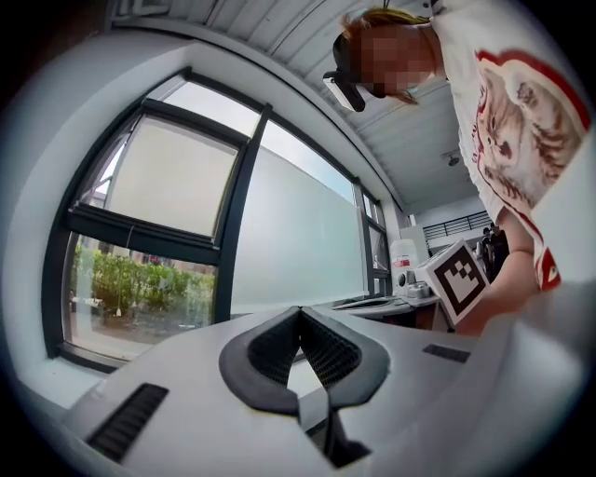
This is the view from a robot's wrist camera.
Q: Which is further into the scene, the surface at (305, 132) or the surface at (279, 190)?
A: surface at (305, 132)
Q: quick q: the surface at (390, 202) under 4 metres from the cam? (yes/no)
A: yes
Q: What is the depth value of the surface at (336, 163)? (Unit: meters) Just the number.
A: 1.86
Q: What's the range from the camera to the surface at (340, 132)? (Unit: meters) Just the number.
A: 1.47
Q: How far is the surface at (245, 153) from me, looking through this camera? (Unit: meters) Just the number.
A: 0.85
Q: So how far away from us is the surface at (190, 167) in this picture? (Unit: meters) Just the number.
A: 0.69
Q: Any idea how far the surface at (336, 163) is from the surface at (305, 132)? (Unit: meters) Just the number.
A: 0.64
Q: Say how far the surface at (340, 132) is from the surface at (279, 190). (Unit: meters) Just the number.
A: 1.20
